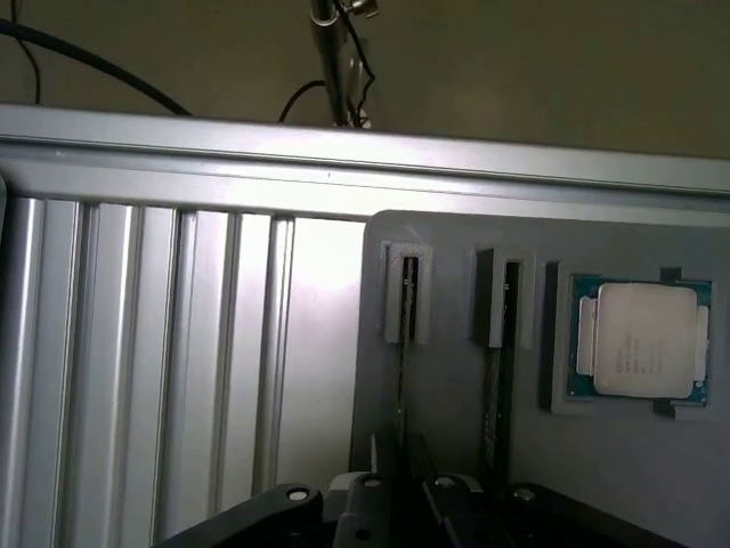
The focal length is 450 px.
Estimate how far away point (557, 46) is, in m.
1.056
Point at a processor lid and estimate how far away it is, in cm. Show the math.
Position in the image: (641, 339)
Opposite edges: (646, 397), (652, 283)
Size in the image = sqrt((652 - 646)**2 + (397 - 283)**2) = 114 px
Real size ~ 4.3 cm
Depth = focal length * real size / size in the image = 450 * 4.3 / 114 = 17.0 cm
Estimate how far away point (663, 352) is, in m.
0.165
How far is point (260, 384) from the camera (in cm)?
18.9
